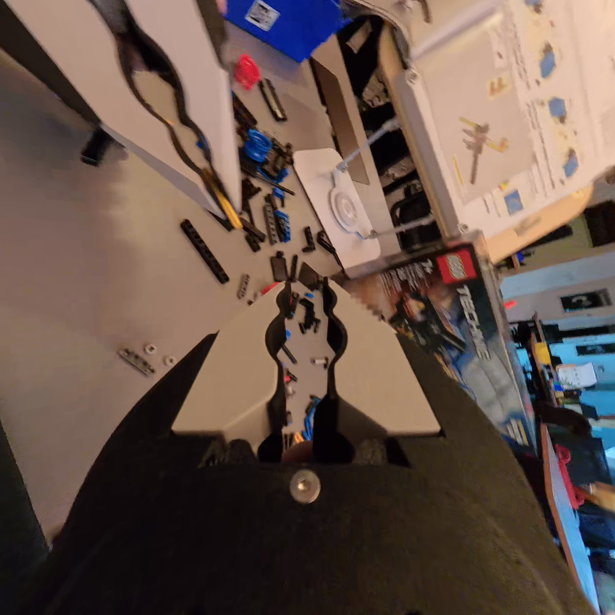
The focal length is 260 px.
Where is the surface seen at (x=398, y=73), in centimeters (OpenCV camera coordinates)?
(11.0, -28.2, 31.1)

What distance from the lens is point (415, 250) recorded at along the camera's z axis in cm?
31.7

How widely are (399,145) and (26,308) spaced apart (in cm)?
227.1

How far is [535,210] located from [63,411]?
22.12 inches

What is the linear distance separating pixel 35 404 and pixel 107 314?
0.066m

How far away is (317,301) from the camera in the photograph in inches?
14.54

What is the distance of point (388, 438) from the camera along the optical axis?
62mm

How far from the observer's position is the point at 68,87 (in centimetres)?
10.5

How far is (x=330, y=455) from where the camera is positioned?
0.273m

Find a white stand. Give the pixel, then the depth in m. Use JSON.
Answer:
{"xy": [342, 206], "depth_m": 0.458}

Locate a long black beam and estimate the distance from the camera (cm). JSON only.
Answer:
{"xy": [204, 251], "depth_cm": 25.4}

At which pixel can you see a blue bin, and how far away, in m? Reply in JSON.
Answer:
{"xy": [289, 23], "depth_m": 0.391}

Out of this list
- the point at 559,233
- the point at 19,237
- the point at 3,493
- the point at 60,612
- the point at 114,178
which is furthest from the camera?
the point at 559,233

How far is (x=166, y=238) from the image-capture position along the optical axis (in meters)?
0.235

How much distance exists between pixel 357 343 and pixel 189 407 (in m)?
0.055

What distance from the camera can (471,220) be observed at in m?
0.354

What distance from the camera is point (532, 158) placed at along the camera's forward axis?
1.148ft

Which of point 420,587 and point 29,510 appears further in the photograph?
point 29,510

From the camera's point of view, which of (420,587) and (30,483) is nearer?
(420,587)

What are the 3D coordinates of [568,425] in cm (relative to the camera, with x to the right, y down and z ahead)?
(281.5, 127.2, 278.0)
